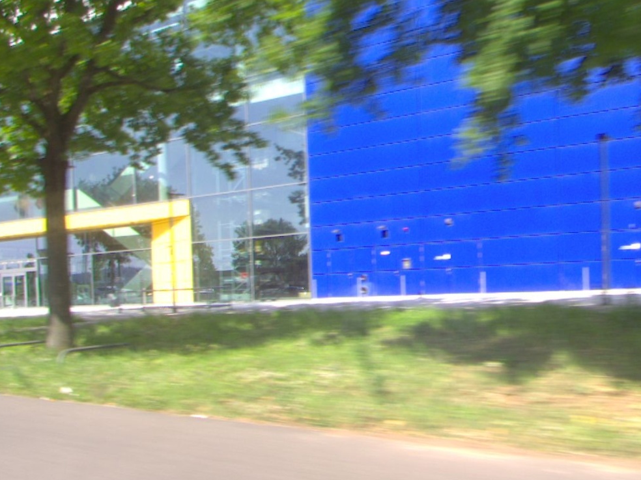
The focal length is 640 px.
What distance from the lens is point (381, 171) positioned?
27.5 meters

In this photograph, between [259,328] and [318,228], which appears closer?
[259,328]

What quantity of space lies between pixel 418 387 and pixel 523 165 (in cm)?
1804

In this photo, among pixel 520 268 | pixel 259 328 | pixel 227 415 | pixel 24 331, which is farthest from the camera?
pixel 520 268

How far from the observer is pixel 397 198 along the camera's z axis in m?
27.0

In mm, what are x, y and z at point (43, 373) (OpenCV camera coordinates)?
(-4263, 2025, 10641)

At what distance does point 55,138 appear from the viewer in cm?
1312

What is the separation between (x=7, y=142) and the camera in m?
14.5

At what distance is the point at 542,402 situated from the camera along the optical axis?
6.71 m

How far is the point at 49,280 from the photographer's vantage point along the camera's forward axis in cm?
1322

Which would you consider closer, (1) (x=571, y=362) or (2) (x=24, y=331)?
(1) (x=571, y=362)

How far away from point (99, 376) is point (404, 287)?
17562mm

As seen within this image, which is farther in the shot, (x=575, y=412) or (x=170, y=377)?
(x=170, y=377)

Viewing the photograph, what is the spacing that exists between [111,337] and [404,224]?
1425cm

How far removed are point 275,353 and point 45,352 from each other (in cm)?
476

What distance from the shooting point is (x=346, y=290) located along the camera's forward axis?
2832 centimetres

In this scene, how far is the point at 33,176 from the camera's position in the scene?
13.0m

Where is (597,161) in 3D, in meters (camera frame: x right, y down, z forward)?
(9.99, -2.77, 22.19)

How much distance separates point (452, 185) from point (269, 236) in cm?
958

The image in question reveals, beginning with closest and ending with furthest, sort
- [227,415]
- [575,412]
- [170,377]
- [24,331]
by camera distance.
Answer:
1. [575,412]
2. [227,415]
3. [170,377]
4. [24,331]

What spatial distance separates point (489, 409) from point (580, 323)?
5058 mm

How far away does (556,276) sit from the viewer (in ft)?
74.9

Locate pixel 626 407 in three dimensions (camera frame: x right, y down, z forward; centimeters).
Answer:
(326, 171, 634)
